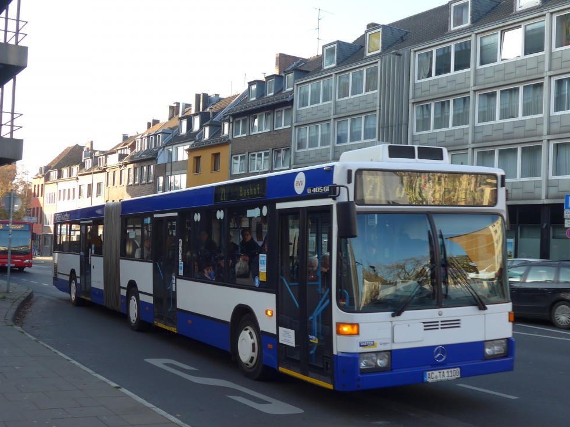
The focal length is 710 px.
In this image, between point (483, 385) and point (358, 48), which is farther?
point (358, 48)

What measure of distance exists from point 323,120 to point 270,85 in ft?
33.8

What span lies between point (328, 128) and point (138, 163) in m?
35.9

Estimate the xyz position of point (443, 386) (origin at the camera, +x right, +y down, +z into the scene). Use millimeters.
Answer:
(2063, 2260, 9258)

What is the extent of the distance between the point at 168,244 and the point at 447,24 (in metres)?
31.3

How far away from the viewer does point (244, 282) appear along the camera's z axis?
951 centimetres

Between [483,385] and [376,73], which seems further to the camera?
[376,73]

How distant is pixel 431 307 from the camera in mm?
7553

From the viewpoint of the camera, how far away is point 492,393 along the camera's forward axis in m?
8.79

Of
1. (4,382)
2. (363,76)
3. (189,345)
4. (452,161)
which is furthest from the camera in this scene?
(363,76)

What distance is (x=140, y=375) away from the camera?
9.51m

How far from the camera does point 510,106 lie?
110ft

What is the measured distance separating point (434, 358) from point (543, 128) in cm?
2682

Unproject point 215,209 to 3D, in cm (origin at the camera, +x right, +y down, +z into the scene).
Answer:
(-105, -6, 1067)

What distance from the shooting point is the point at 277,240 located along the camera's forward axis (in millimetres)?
8756

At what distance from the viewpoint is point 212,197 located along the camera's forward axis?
10793mm

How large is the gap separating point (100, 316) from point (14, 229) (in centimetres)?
2696

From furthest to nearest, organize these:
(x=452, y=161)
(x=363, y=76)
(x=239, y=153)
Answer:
1. (x=239, y=153)
2. (x=363, y=76)
3. (x=452, y=161)

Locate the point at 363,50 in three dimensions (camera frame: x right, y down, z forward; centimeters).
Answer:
(507, -1050, 4593)

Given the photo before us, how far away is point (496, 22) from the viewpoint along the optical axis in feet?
113

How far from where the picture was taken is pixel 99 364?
10.4m

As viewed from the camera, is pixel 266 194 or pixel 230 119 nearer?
pixel 266 194

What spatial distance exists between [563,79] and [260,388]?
26813mm
